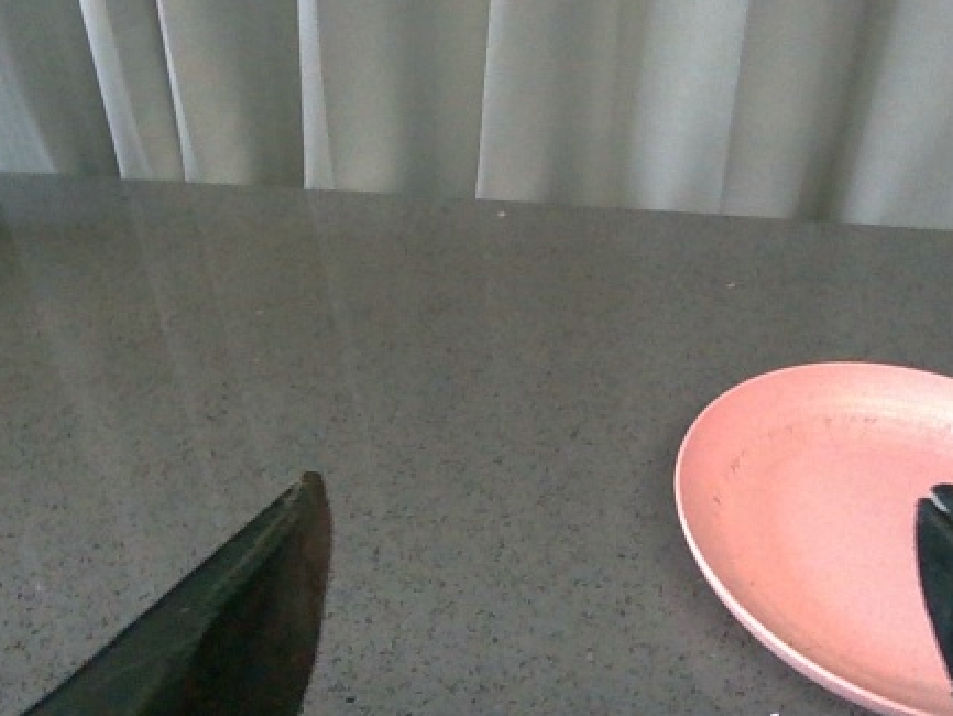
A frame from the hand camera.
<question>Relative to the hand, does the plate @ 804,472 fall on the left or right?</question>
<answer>right</answer>
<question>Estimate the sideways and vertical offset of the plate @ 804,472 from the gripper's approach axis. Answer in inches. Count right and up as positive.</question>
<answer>(5.2, -8.8)</answer>
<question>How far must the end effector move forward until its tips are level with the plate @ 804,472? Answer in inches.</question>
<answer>11.0</answer>
